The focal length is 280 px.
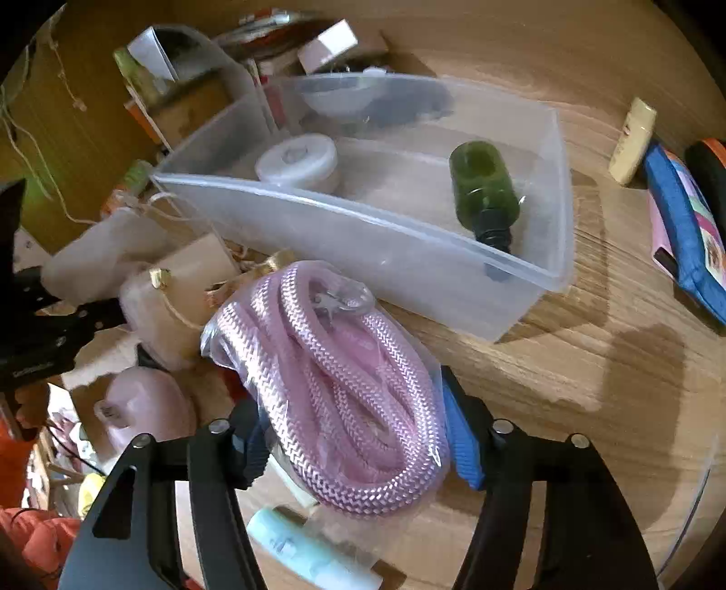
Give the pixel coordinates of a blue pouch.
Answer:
(685, 236)

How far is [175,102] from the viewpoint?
176 mm

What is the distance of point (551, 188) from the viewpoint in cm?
10.5

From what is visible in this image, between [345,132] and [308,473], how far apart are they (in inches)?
11.08

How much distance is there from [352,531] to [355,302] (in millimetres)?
112

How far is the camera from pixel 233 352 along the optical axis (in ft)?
0.31

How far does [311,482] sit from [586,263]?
0.676ft

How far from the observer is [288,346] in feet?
0.31

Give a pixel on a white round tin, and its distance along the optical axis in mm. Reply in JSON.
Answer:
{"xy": [297, 164], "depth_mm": 183}

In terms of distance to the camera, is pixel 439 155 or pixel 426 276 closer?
pixel 426 276

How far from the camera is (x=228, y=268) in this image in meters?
0.14

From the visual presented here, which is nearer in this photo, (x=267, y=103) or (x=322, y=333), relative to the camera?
(x=322, y=333)

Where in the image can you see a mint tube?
(309, 549)

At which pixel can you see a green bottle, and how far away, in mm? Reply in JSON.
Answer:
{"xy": [481, 191], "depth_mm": 137}

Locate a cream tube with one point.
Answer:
(633,141)

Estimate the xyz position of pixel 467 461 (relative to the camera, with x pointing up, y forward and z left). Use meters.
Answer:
(-0.047, 0.068, -0.031)

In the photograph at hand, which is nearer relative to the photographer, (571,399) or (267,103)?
(571,399)

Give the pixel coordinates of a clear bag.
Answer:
(336, 377)

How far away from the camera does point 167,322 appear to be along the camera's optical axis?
118mm

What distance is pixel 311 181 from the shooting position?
185mm

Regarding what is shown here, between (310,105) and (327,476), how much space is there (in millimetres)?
294

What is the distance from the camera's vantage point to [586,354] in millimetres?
121

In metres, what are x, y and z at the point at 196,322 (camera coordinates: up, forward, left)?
(-0.010, 0.124, 0.082)
